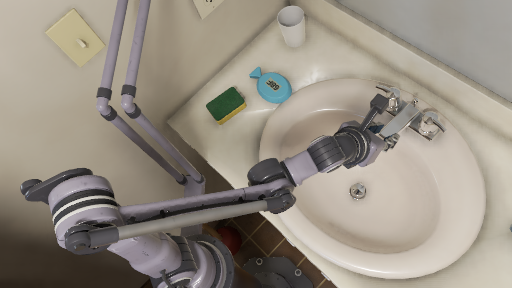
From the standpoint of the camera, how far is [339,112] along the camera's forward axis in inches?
43.29

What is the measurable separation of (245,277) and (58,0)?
2.534 feet

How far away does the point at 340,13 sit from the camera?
1111mm

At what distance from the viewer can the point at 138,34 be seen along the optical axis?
2.315ft

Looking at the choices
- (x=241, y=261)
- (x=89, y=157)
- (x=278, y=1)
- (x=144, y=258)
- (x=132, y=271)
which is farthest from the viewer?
(x=241, y=261)

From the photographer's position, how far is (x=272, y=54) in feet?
4.014

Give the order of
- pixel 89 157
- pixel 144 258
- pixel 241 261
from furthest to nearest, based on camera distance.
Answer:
pixel 241 261, pixel 89 157, pixel 144 258

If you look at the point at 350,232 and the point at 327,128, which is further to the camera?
the point at 327,128

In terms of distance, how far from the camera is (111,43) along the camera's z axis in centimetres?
71.1

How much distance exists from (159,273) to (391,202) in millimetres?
653

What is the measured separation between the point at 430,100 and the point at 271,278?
3.064 ft

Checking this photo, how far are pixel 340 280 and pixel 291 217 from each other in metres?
0.177

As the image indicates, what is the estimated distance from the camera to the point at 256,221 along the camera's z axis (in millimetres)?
1859

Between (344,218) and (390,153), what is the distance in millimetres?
208

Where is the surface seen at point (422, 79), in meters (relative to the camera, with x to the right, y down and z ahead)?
(0.416, -0.161, 1.056)

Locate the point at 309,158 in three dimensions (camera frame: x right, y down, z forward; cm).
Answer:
(8.5, 2.3, 66.9)

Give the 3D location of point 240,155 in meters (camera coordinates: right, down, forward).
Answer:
(-0.041, 0.030, 1.111)

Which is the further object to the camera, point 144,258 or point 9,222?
point 9,222

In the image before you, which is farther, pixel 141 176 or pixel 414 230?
pixel 141 176

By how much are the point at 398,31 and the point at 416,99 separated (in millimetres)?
171

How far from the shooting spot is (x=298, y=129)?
1.126 metres

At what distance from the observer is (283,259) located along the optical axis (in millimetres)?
1722

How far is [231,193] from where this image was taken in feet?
1.989
